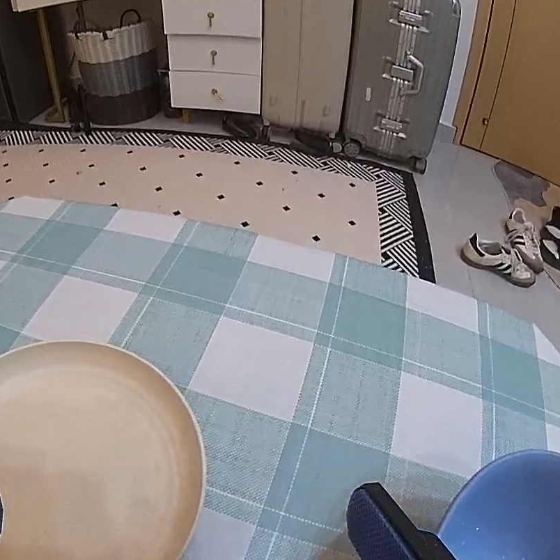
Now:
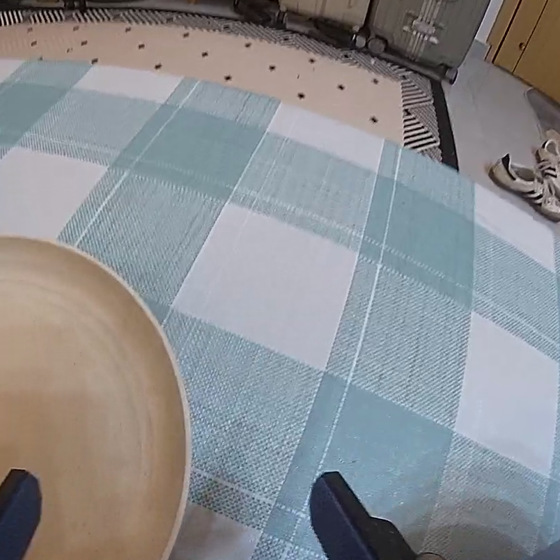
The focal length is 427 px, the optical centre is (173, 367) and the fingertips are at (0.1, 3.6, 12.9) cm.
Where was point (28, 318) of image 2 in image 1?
[92, 396]
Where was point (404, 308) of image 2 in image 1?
[348, 376]
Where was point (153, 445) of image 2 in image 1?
[180, 471]
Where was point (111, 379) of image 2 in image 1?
[151, 434]
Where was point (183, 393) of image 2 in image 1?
[201, 442]
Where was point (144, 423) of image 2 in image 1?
[174, 459]
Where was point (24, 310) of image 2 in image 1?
[88, 391]
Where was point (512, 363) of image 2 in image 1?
[438, 403]
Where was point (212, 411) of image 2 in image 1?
[218, 451]
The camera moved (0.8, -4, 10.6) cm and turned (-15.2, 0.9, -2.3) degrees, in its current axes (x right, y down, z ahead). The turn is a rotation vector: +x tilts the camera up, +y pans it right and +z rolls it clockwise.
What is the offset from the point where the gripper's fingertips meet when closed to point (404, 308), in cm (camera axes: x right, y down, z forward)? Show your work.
Same point in image 1: (348, 376)
Lens distortion: too large to triangulate
Depth ≈ 21.2 cm
Right of the camera ≈ 12.9 cm
Down from the camera ≈ -3.3 cm
From the fingertips = (right, down, depth) - fingertips = (12.9, -3.3, 21.2) - (0.1, 3.6, 12.9) = (12.8, -6.9, 8.3) cm
Would the fingertips close on that exact spot? no
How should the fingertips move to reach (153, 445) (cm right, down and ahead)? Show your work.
Same point in image 1: (180, 471)
Lens distortion: small
Corrected for the turn = (180, 471) rotated by (15.2, -0.9, 2.3) degrees = (171, 356)
Disparity in y = 356 - 445 = -89 px
Pixels from centre = 356 - 367 = -11 px
Depth = (focal length · move down - pixels from centre · move ahead) / disparity = (427 · (-4) - (-11) · 10.6) / (-89) = (-1708 - (-116.6)) / (-89) = -1591.4 / (-89) = 17.9 cm
Right of the camera = (x - centre x) · depth / focal length = (153 - 173) · 17.9 / 427 = -0.8 cm
Down from the camera = (y - centre y) · depth / focal length = (445 - 367) · 17.9 / 427 = 3.3 cm
From the fingertips = (right, down, depth) - fingertips = (-0.8, 3.3, 17.9) - (0.1, 3.6, 12.9) = (-0.9, -0.3, 5.0) cm
Would the fingertips close on that exact spot? no
